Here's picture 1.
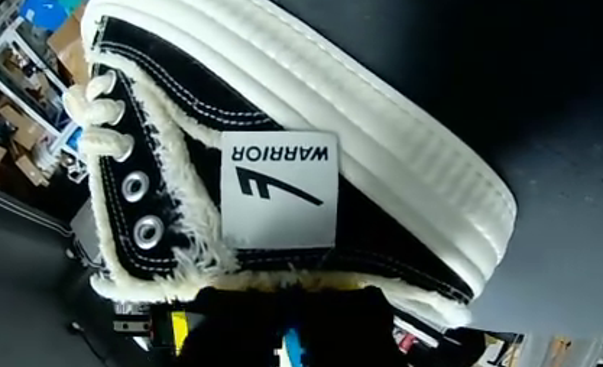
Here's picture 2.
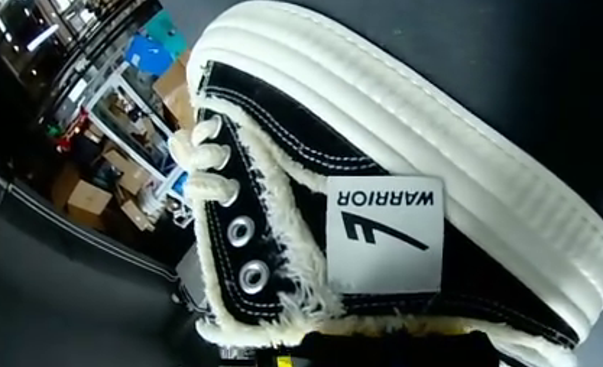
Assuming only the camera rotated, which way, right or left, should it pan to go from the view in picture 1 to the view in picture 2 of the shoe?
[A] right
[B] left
B
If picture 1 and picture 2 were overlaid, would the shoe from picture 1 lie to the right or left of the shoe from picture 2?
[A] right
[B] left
B
